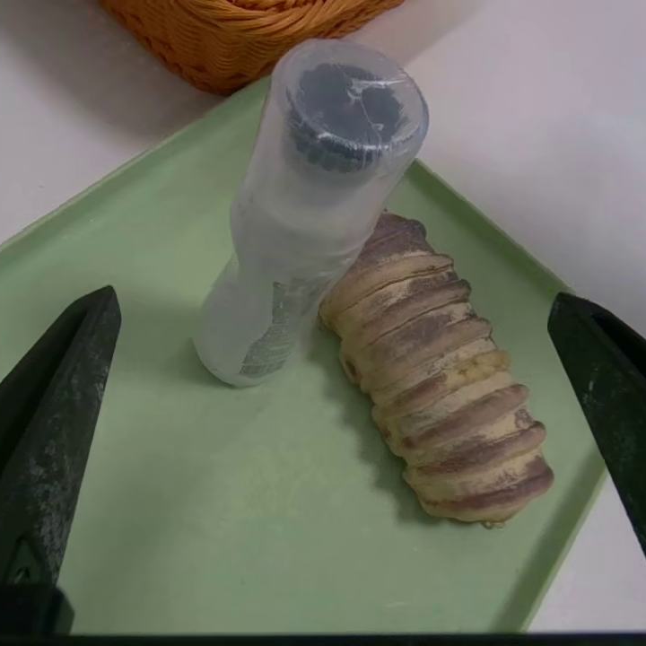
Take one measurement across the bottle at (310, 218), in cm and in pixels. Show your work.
Actual size ~ 3.8 cm
Edge pixels: (237, 196), (369, 237)
Size in pixels = sqrt((369 - 237)**2 + (237 - 196)**2) = 138 px
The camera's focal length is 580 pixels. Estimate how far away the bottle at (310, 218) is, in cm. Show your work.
Distance = focal length * actual size / size in pixels = 580 * 3.8 / 138 = 16.0 cm
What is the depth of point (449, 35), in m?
0.401
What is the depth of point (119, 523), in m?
0.222
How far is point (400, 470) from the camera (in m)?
0.257
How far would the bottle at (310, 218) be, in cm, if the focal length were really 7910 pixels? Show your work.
Distance = focal length * actual size / size in pixels = 7910 * 3.8 / 138 = 217.8 cm
